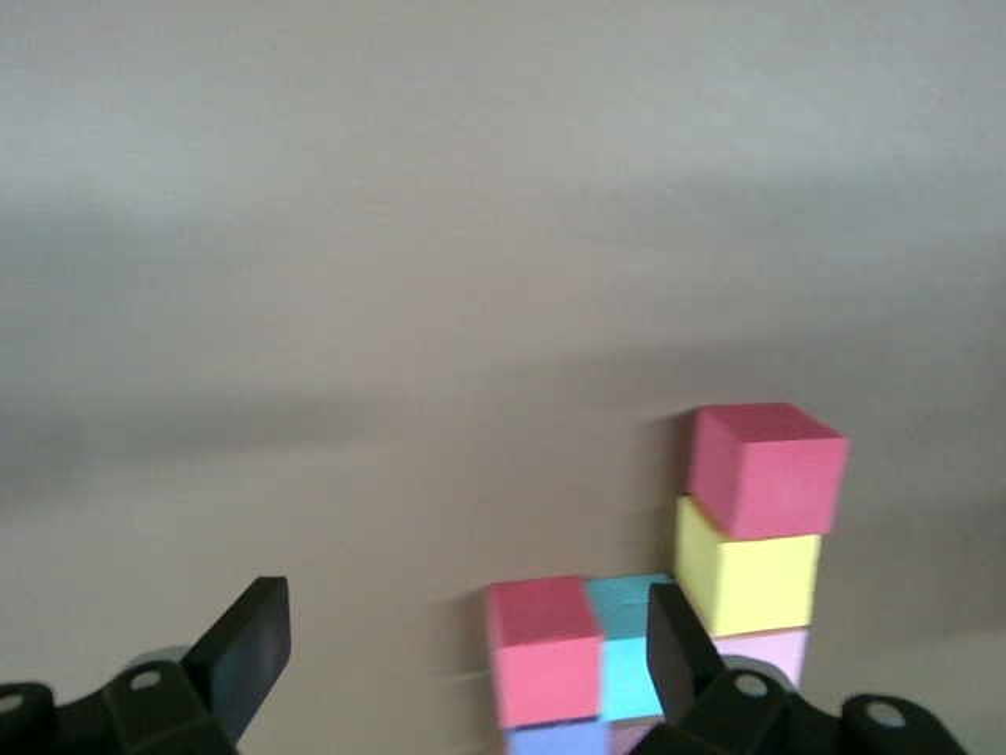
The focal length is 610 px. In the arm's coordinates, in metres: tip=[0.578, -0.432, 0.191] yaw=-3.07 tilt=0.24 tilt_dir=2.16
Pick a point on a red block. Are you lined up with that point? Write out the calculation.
Red block: at (767, 466)
Where the gripper would land: (449, 393)
Error right in the picture ≈ 0.166 m
Error up in the picture ≈ -0.031 m
Picture right, in the arm's axes = (cos(yaw), sin(yaw)) = (cos(-3.07), sin(-3.07)) = (-0.997, -0.072)
Picture up, in the arm's axes = (-sin(yaw), cos(yaw)) = (0.072, -0.997)
Move = error right * picture right + error up * picture up = 0.166 * (-0.997, -0.072) + (-0.031) * (0.072, -0.997) = (-0.168, 0.019) m
Target = tip + move = (0.578, -0.432) + (-0.168, 0.019) = (0.410, -0.413) m
Length of the move = sqrt((-0.168)^2 + 0.019^2) = 0.169 m
Lined up (within 0.02 m)? 0.169 >= 0.02, so no
